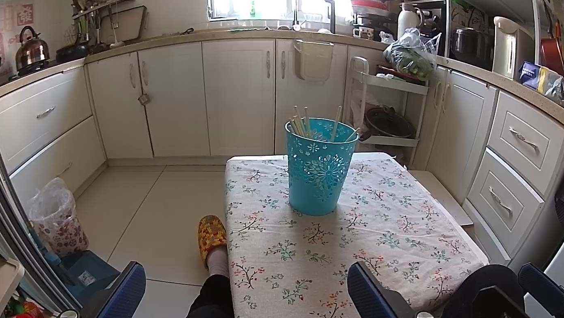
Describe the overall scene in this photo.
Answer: This is a kitchen with pale cabinets and drawers running around three sides beneath a counter. In the middle stands a table covered with a floral cloth, with a turquoise container of thin sticks on top. A person's foot in a patterned slipper shows beside the table on the tiled floor.
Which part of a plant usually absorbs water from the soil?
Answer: The roots usually absorb water from the soil.
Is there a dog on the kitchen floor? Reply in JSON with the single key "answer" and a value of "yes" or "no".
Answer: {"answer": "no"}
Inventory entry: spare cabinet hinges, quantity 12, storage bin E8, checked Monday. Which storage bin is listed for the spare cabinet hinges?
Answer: The spare cabinet hinges are listed in storage bin E8.
What does the turquoise perforated bucket near (x=318, y=169) measure across, in inches? Format: JSON
Answer: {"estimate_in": 4.5}
Give me the range from the camera to the turquoise perforated bucket near (x=318, y=169). [inches] Format: JSON
Answer: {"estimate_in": 16.3}
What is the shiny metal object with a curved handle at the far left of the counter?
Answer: It is a kettle.
